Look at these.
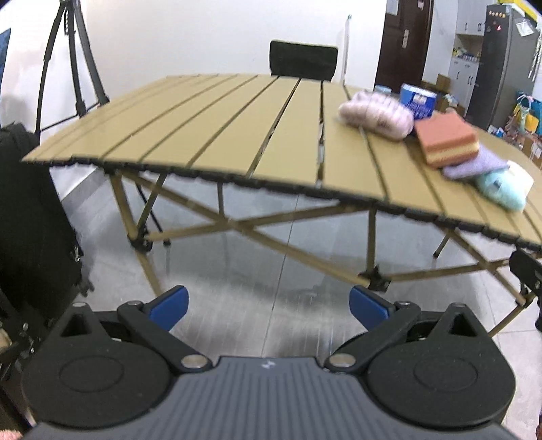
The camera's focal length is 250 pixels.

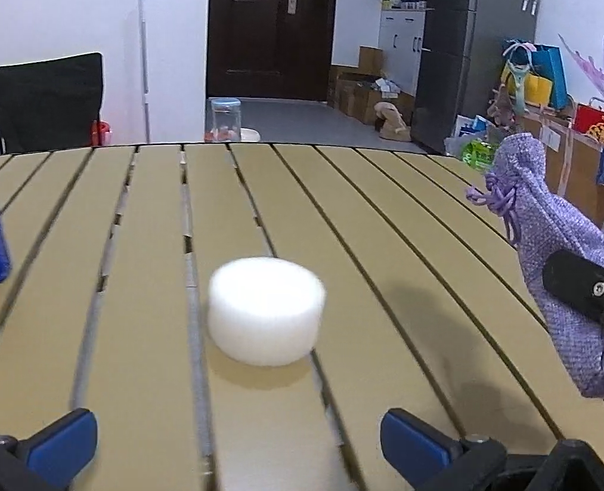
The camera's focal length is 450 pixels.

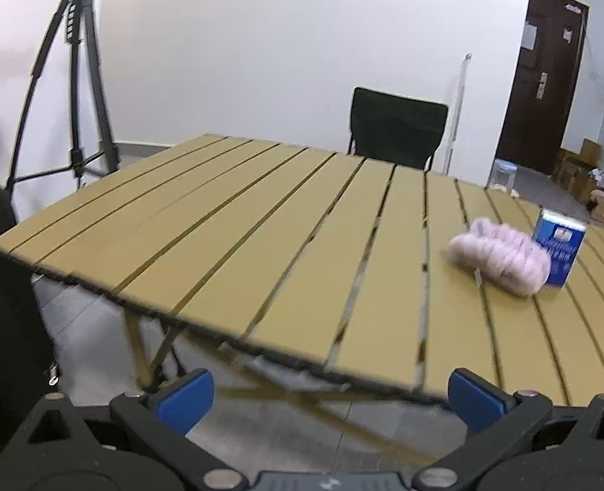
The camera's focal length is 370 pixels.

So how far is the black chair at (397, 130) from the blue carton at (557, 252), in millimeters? 1082 mm
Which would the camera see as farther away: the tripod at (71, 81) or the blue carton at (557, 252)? The tripod
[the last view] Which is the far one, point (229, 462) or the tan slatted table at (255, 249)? Point (229, 462)
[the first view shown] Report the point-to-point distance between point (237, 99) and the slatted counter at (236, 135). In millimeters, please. 173 mm
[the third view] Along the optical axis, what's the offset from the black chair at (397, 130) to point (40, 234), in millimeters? -963 mm
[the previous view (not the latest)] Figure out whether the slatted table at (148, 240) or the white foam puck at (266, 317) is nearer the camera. The white foam puck
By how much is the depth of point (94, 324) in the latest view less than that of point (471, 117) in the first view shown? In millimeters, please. 1171 mm
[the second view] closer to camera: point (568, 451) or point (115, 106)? Point (568, 451)
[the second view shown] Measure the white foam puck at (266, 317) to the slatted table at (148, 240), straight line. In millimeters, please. 157 mm
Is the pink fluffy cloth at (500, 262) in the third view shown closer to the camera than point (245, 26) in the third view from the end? Yes
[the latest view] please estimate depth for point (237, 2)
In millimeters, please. 1675 mm
